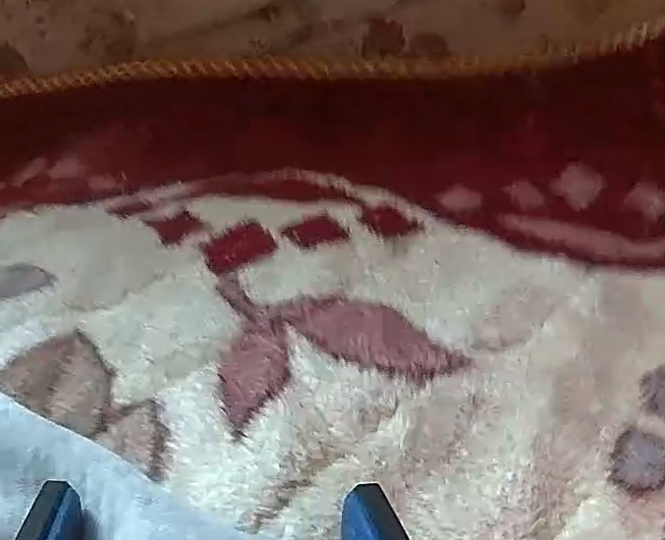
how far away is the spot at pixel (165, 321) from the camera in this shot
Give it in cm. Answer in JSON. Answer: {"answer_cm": 19.1}
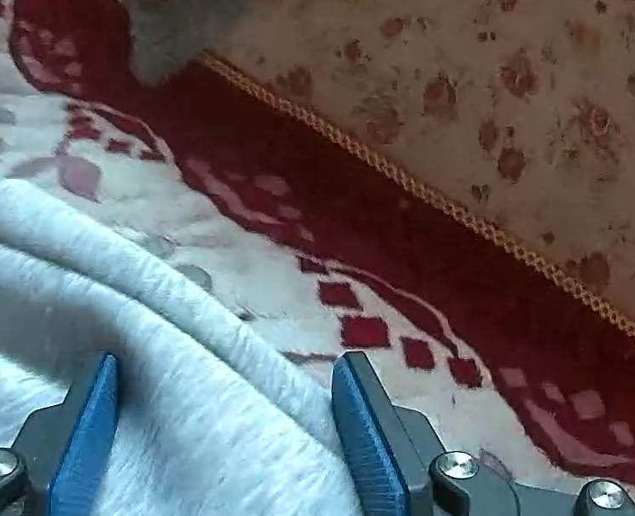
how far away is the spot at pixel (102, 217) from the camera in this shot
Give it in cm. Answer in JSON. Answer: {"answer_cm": 29.9}
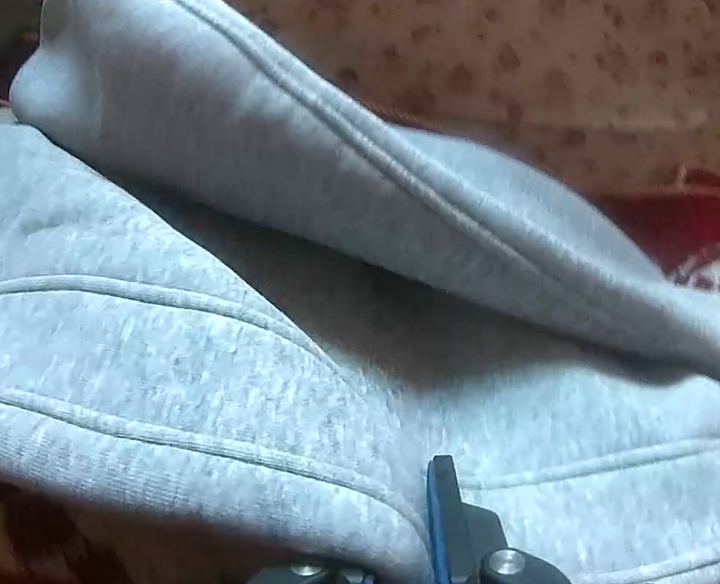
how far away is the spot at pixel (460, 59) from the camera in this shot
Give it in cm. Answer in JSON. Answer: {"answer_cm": 42.5}
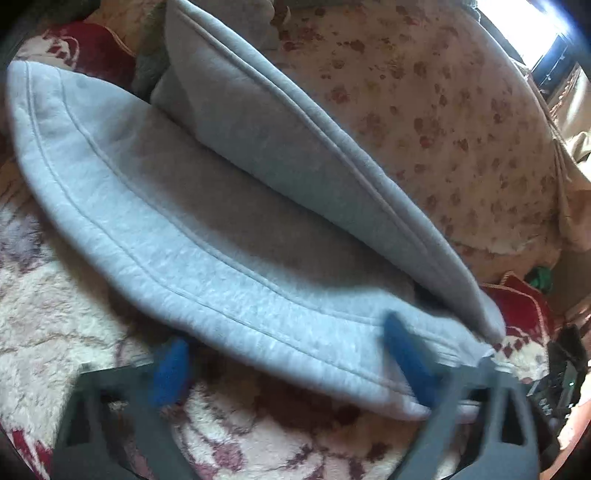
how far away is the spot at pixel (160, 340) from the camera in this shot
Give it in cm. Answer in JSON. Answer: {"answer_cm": 9.4}
